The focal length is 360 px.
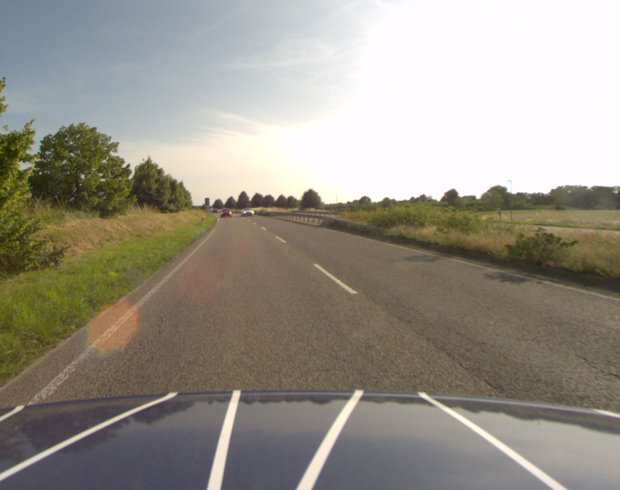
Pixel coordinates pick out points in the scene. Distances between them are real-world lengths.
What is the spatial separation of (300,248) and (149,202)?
77.6ft

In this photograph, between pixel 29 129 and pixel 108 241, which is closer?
pixel 29 129

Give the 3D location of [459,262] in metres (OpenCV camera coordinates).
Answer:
(3.86, 0.40, 10.90)

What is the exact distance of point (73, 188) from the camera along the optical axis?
1963cm

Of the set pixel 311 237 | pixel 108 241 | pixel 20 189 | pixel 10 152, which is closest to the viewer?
pixel 10 152

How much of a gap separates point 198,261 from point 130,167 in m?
12.4

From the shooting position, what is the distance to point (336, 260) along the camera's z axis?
36.5 feet

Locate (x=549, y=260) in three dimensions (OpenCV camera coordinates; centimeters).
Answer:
(479, 26, 871)

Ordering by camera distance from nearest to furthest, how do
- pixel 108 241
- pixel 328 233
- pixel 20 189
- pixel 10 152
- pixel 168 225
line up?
pixel 10 152 → pixel 20 189 → pixel 108 241 → pixel 328 233 → pixel 168 225

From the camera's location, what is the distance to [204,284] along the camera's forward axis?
782 cm

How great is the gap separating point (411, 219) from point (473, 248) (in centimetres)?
578

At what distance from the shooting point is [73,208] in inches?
676

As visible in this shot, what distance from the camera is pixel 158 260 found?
1011cm

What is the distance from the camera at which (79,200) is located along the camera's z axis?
58.3 ft

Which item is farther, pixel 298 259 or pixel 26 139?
pixel 298 259

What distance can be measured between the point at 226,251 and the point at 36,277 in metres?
6.45

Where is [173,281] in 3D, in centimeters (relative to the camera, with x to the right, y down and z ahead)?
(-320, 87, 804)

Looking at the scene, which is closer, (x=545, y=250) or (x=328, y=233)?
(x=545, y=250)

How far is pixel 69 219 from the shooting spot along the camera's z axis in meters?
14.3

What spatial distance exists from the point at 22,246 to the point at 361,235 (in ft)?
47.8

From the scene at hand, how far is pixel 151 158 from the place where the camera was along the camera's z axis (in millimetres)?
34252

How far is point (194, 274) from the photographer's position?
29.4 ft

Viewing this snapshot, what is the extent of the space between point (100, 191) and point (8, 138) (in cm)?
1104
